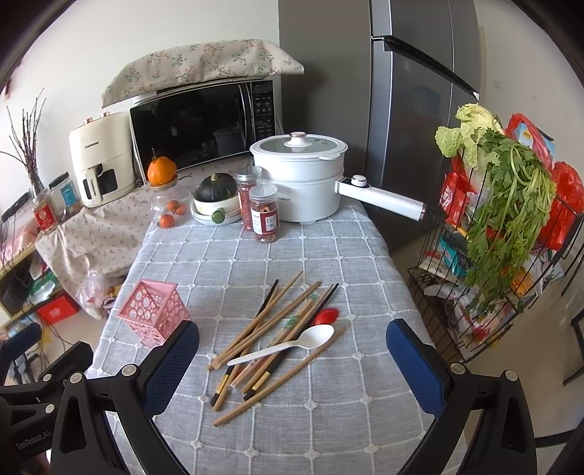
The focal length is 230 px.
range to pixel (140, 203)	0.609 meters
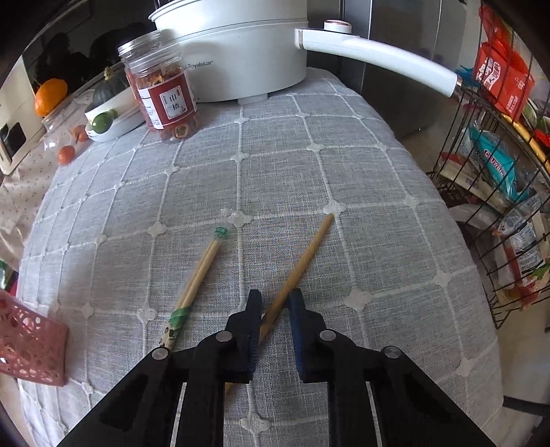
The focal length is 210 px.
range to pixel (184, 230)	0.154 meters
